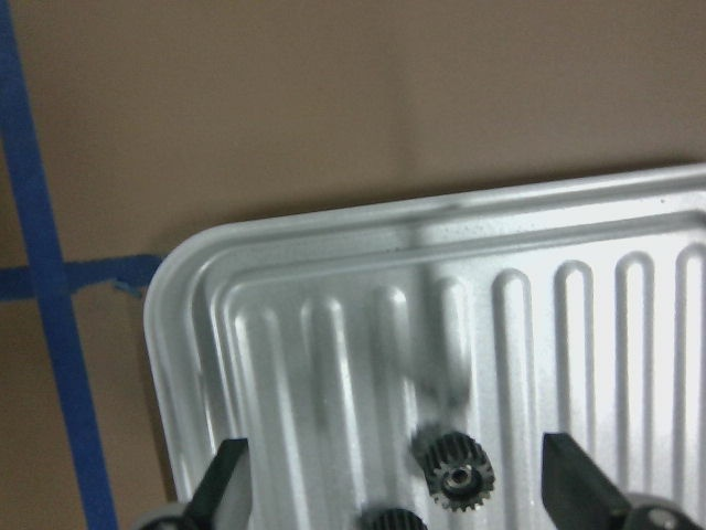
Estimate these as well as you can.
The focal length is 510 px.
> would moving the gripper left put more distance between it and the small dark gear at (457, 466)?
yep
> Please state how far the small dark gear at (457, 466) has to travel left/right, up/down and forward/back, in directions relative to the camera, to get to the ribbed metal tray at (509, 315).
right by 0.017 m, up by 0.048 m, forward by 0.002 m
